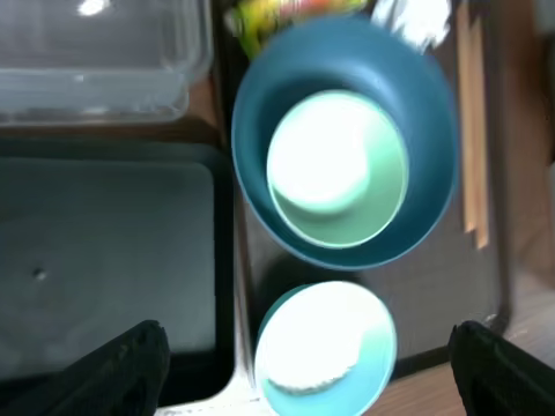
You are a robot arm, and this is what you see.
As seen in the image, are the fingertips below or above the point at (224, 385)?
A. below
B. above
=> B
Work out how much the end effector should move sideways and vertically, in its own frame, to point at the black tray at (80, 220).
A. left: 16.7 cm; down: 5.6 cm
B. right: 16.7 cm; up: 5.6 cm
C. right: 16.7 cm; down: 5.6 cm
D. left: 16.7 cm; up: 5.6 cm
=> A
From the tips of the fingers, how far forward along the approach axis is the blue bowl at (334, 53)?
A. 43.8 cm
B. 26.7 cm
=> B
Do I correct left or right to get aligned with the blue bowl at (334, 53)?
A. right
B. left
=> A
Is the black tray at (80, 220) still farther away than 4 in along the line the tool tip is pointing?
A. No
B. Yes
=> B
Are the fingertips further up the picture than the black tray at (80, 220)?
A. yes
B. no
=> B
